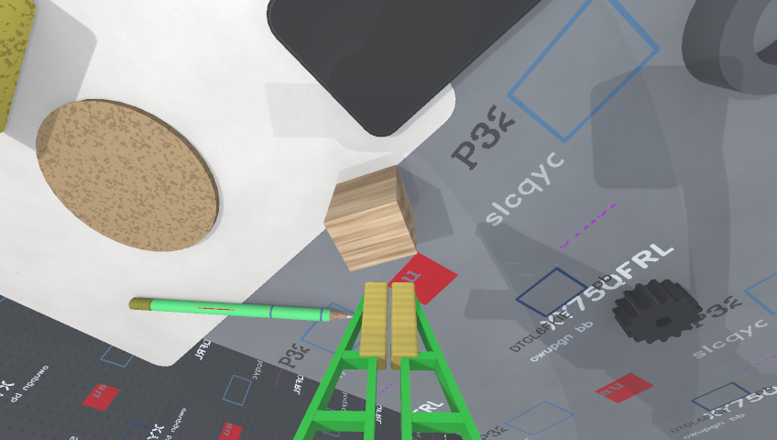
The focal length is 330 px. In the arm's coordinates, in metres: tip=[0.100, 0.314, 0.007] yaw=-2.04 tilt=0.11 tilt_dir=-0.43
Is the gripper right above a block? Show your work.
Block: pixel (372, 219)
Going straight down, the gripper lands at: (391, 209)
Error right in the picture ≈ -0.008 m
Error up in the picture ≈ -0.005 m
Picture right, in the arm's axes = (cos(yaw), sin(yaw)) = (cos(-2.04), sin(-2.04)) = (-0.452, -0.892)
Picture up, in the arm's axes = (-sin(yaw), cos(yaw)) = (0.892, -0.452)
Move = error right × picture right + error up × picture up = -0.008 × (-0.452, -0.892) + (-0.005) × (0.892, -0.452) = (-0.001, 0.009) m
New position = tip + move = (0.100, 0.314) + (-0.001, 0.009) = (0.099, 0.323) m
Length of the move = √((-0.001)² + 0.009²) = 0.009 m
Lined up (within 0.02 m)? 0.009 < 0.02, so yes
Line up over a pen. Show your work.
Pen: pixel (235, 309)
Going straight down, the gripper lands at: (391, 209)
Error right in the picture ≈ -0.103 m
Error up in the picture ≈ -0.098 m
Picture right, in the arm's axes = (cos(yaw), sin(yaw)) = (cos(-2.04), sin(-2.04)) = (-0.452, -0.892)
Picture up, in the arm's axes = (-sin(yaw), cos(yaw)) = (0.892, -0.452)
Move = error right × picture right + error up × picture up = -0.103 × (-0.452, -0.892) + (-0.098) × (0.892, -0.452) = (-0.041, 0.136) m
New position = tip + move = (0.100, 0.314) + (-0.041, 0.136) = (0.059, 0.450) m
Length of the move = √((-0.041)² + 0.136²) = 0.142 m
Lined up before the move (within 0.02 m)? 0.142 ≥ 0.02, so no
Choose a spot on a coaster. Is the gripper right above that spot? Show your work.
Coaster: pixel (127, 174)
Going straight down, the gripper lands at: (391, 209)
Error right in the picture ≈ -0.136 m
Error up in the picture ≈ -0.002 m
Picture right, in the arm's axes = (cos(yaw), sin(yaw)) = (cos(-2.04), sin(-2.04)) = (-0.452, -0.892)
Picture up, in the arm's axes = (-sin(yaw), cos(yaw)) = (0.892, -0.452)
Move = error right × picture right + error up × picture up = -0.136 × (-0.452, -0.892) + (-0.002) × (0.892, -0.452) = (0.060, 0.122) m
New position = tip + move = (0.100, 0.314) + (0.060, 0.122) = (0.160, 0.436) m
Length of the move = √(0.060² + 0.122²) = 0.136 m
Lined up (within 0.02 m)? 0.136 ≥ 0.02, so no
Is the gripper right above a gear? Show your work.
Gear: pixel (656, 311)
Going straight down, the gripper lands at: (391, 209)
Error right in the picture ≈ 0.165 m
Error up in the picture ≈ -0.085 m
Picture right, in the arm's axes = (cos(yaw), sin(yaw)) = (cos(-2.04), sin(-2.04)) = (-0.452, -0.892)
Picture up, in the arm's axes = (-sin(yaw), cos(yaw)) = (0.892, -0.452)
Move = error right × picture right + error up × picture up = 0.165 × (-0.452, -0.892) + (-0.085) × (0.892, -0.452) = (-0.150, -0.109) m
New position = tip + move = (0.100, 0.314) + (-0.150, -0.109) = (-0.050, 0.205) m
Length of the move = √((-0.150)² + (-0.109)²) = 0.185 m
Lined up (within 0.02 m)? 0.185 ≥ 0.02, so no
